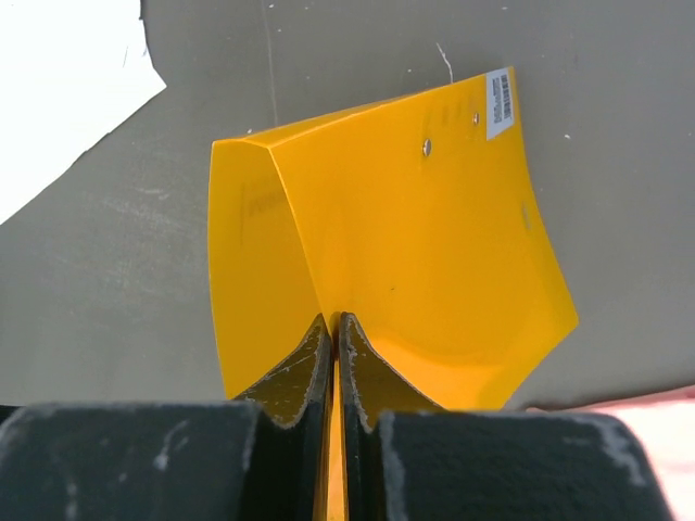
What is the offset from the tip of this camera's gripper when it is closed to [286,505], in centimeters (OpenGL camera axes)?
(-0.3, -0.6, 10.3)

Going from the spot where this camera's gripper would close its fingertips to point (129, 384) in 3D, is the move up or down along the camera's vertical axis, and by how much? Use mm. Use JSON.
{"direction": "down", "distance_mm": 100}

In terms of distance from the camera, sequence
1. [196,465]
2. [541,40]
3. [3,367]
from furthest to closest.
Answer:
[3,367], [541,40], [196,465]

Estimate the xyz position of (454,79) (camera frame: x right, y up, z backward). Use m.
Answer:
(0.091, 0.158, -0.361)

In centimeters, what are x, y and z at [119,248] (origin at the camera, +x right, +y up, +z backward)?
(-21.4, 1.5, -39.7)

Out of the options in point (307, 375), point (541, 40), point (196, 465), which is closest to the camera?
point (196, 465)

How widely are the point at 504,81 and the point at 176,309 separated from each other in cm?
35.2

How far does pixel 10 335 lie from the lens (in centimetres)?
41.7

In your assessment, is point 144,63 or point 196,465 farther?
point 144,63

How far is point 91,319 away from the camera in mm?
410

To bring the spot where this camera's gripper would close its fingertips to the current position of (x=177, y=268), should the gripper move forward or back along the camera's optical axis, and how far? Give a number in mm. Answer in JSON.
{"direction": "forward", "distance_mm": 249}

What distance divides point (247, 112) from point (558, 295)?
32.2 cm

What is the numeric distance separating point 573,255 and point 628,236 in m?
0.050

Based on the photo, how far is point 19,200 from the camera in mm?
394

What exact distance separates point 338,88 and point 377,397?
0.339 meters

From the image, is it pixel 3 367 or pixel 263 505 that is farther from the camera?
pixel 3 367

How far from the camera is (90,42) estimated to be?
369 mm

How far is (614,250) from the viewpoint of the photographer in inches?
14.90

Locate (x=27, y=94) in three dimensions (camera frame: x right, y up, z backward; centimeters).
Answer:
(-28.8, 15.2, -37.9)

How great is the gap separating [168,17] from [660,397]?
21.92 inches

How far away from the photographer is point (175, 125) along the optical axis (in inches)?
14.86

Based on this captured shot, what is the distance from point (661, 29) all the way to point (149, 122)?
44.5 cm

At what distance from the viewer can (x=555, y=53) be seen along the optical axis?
35.6 centimetres

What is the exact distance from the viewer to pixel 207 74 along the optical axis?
36.9 cm

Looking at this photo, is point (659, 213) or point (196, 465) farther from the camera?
point (659, 213)

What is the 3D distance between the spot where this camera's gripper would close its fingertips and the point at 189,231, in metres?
0.286

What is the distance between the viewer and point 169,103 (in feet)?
1.229
